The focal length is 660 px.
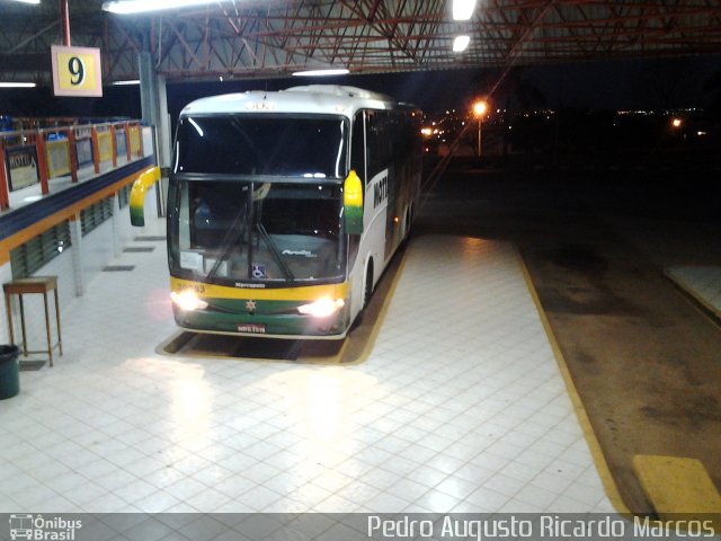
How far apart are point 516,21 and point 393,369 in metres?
12.9

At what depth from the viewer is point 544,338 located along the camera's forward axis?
10195mm

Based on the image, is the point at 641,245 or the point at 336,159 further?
the point at 641,245

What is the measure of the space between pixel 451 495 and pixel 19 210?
6.66 meters

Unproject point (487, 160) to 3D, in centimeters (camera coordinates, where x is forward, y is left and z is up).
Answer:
(3797, -729, 632)

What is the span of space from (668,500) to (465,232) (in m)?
13.7

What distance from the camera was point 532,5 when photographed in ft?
45.1

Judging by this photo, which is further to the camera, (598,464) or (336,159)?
(336,159)

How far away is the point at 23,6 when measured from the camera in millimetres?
22156

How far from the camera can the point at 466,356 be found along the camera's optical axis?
9.36 metres

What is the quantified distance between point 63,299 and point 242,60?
14.0 m

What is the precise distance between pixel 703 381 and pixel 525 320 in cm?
305

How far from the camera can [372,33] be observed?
2294cm

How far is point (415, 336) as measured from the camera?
33.5ft

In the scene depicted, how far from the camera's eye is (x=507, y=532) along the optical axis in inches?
212

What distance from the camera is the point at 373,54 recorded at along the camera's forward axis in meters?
23.3

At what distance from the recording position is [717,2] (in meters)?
14.6

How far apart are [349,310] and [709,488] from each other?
490cm

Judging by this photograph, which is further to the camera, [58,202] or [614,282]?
[614,282]

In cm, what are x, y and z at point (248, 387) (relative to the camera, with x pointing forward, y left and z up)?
(825, 140, -146)

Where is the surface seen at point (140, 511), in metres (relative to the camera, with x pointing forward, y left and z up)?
(5.60, 1.87, -2.04)

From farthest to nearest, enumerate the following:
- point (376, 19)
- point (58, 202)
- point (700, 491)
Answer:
point (376, 19)
point (58, 202)
point (700, 491)

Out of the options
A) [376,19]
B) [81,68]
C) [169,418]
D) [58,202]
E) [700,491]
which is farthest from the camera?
[376,19]
